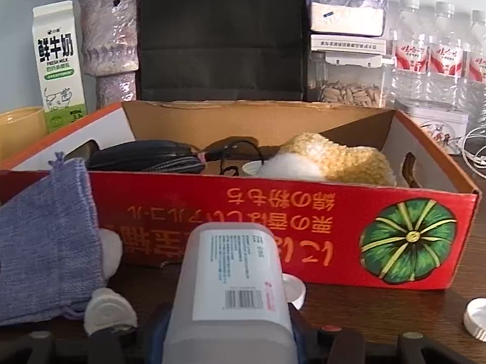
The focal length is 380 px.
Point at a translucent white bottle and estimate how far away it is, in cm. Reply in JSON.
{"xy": [230, 347], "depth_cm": 9.0}
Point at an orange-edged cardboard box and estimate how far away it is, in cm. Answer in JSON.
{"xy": [403, 236], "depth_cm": 19.8}
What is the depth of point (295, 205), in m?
0.202
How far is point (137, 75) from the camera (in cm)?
58.1
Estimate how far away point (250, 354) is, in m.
0.089
